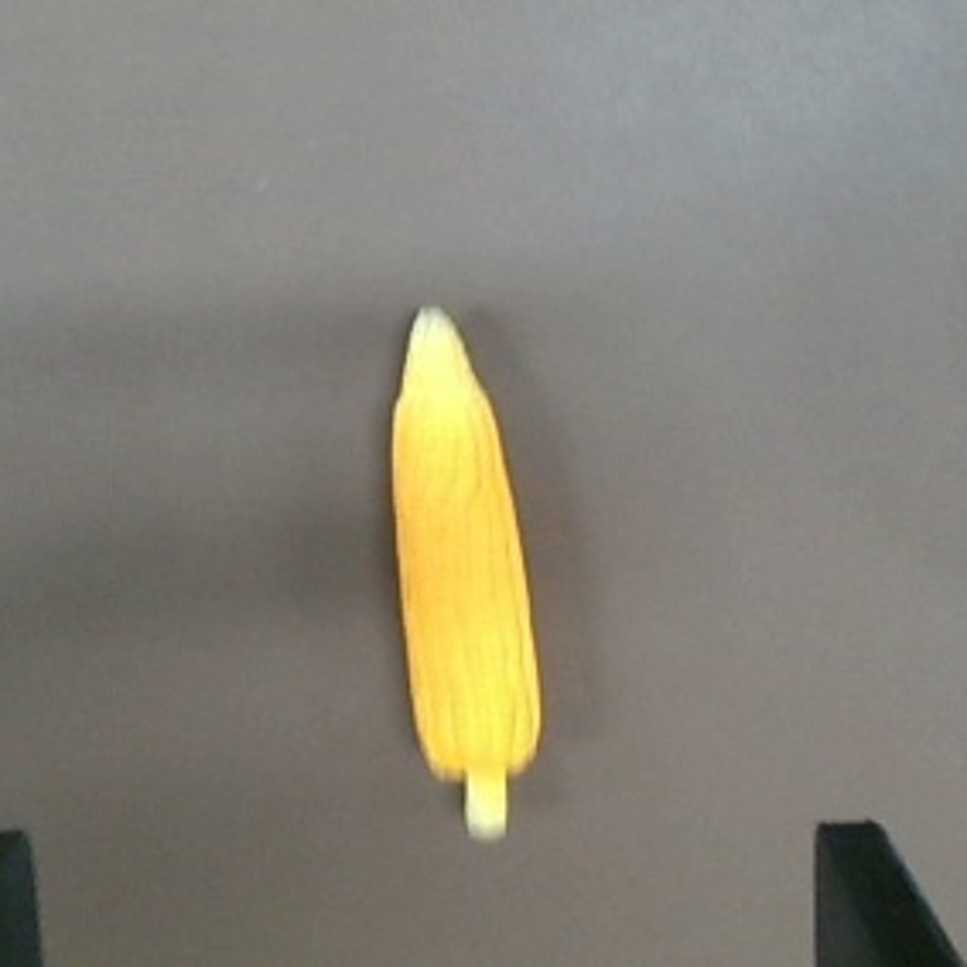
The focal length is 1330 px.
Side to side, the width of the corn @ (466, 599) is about 4.5 cm.
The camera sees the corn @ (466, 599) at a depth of 49.1 cm.
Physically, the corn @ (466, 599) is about 21.3 cm in length.
